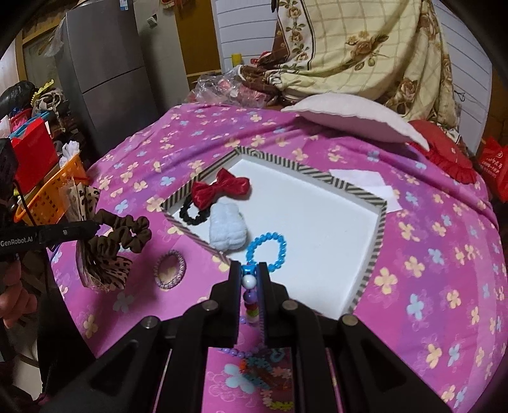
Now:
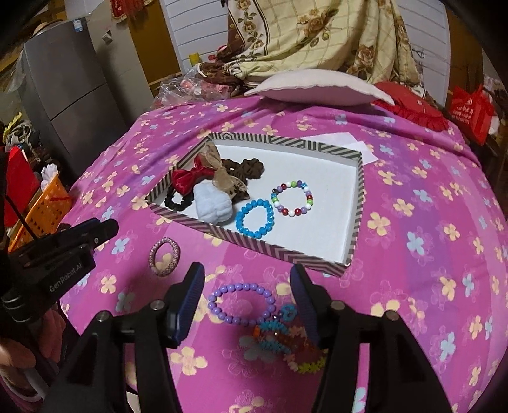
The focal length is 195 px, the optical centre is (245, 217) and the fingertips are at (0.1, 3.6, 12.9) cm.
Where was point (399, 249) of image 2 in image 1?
[398, 310]
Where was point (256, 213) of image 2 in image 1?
[269, 246]
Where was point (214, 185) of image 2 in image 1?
[232, 209]
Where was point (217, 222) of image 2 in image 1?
[227, 249]
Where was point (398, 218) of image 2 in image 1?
[407, 277]
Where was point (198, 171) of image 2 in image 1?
[219, 187]
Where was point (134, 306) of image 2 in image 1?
[132, 309]
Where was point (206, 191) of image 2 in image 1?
[223, 214]
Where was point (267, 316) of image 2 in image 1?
[256, 353]
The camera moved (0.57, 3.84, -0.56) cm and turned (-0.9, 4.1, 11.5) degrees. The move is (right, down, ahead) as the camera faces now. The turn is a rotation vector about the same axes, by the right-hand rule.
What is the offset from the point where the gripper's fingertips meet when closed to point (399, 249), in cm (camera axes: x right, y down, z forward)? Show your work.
Same point in image 1: (398, 310)
Lens distortion: too large to triangulate
Estimated depth ≈ 20.6 cm
Right of the camera ≈ 21.6 cm
Down from the camera ≈ 4.4 cm
Offset = (right, down, depth) − fingertips = (21.6, 4.4, 20.6) − (0.1, 3.6, 12.9) = (21.5, 0.8, 7.7) cm
Between the fingers? no
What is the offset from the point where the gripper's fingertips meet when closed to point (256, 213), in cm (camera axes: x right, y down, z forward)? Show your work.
Same point in image 1: (269, 246)
Lens distortion: small
With the camera's turn undone = (269, 246) rotated by (0.9, -4.1, -11.5) degrees = (260, 239)
Shift in y = 239 − 213 = 26 px
Pixels from centre = 239 − 217 = 22 px
Depth = (focal length × move down − pixels from centre × move ahead) ÷ shift = (195 × 3.84 − 22 × (-0.56)) ÷ 26 = (748.8 − (-12.32)) ÷ 26 = 761.12 ÷ 26 = 29.3 cm
Right of the camera = (x − centre x) × depth ÷ focal length = (256 − 245) × 29.3 ÷ 195 = 1.7 cm
Down from the camera = (y − centre y) × depth ÷ focal length = (213 − 217) × 29.3 ÷ 195 = -0.6 cm
Offset = (right, down, depth) − fingertips = (1.7, -0.6, 29.3) − (0.1, 3.6, 12.9) = (1.6, -4.2, 16.4) cm
Between the fingers? no
